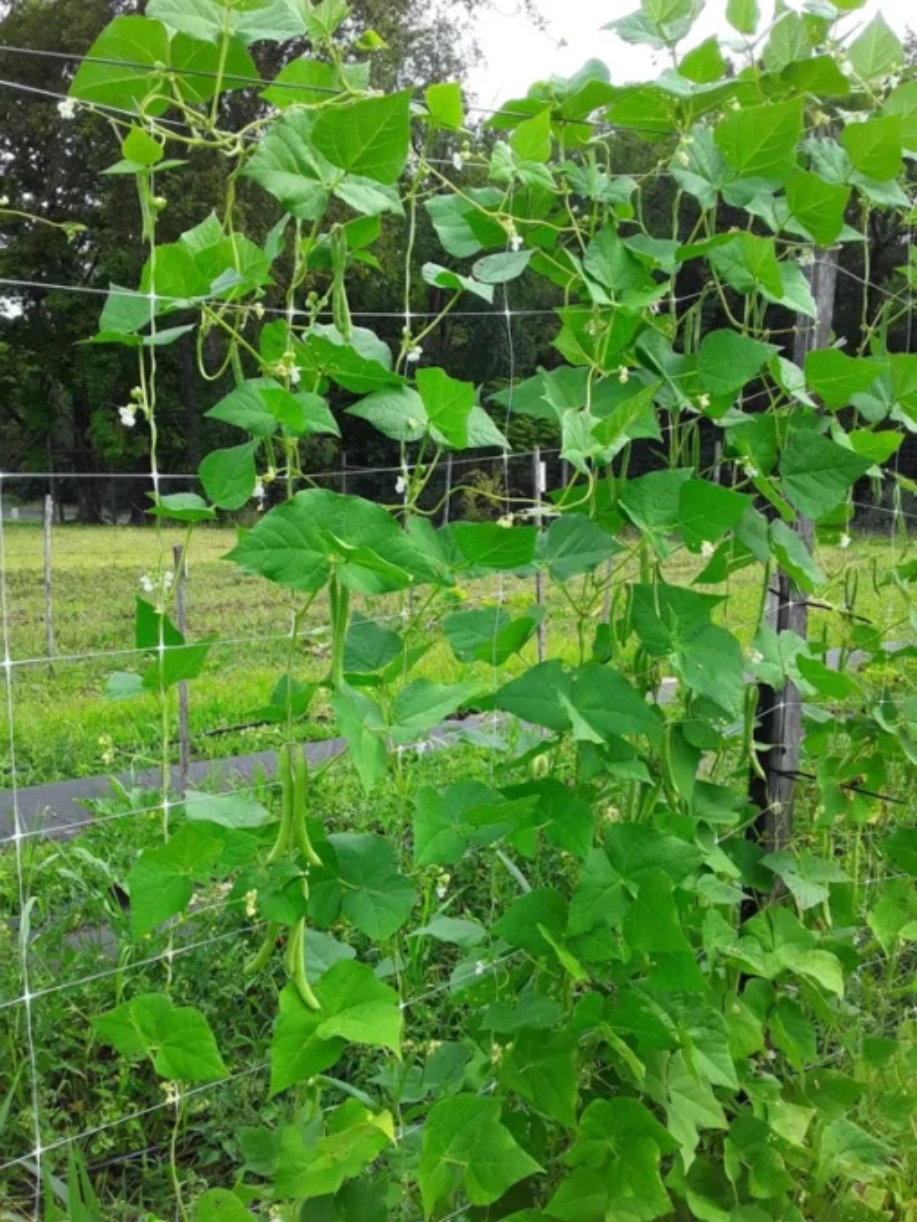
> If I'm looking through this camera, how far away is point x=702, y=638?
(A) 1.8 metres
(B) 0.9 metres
(A)
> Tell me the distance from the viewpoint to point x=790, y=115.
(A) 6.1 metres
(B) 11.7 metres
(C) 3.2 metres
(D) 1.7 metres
(D)
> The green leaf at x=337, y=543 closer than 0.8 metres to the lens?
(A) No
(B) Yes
(A)
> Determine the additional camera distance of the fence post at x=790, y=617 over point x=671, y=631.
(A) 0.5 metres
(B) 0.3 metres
(A)
